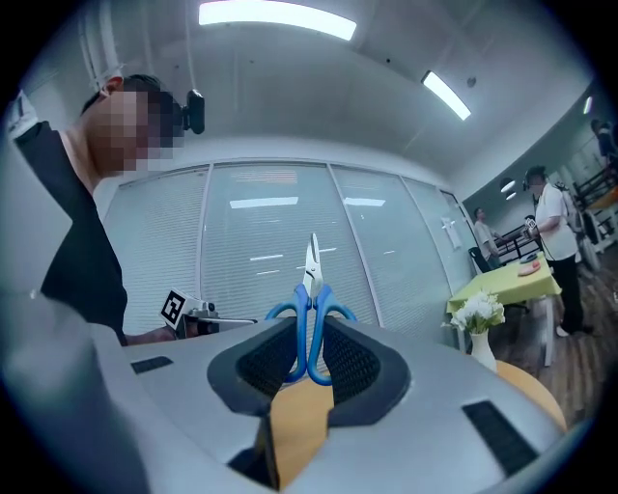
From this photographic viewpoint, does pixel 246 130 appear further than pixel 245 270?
Yes

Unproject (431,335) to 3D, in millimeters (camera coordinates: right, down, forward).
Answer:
(1073, 792, 957)

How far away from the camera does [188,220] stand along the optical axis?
848 millimetres

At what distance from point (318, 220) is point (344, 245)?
271 millimetres

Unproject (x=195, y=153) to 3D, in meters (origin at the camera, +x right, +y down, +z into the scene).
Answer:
(-1.162, -0.938, 1.103)

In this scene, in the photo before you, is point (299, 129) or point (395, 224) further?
point (299, 129)

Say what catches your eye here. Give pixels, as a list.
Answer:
- scissors (309, 308)

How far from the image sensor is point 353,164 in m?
1.494

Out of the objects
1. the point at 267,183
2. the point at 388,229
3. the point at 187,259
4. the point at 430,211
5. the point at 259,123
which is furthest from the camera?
the point at 430,211

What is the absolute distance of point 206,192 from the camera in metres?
0.948

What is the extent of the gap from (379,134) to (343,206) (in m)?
2.181

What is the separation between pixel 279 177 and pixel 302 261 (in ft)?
2.524

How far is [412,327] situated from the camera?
3.095ft

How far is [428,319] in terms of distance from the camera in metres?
1.006

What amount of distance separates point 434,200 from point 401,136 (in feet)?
5.194

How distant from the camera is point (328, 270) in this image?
95.9 cm

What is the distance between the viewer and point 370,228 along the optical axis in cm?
119.5

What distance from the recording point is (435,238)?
4.715 ft
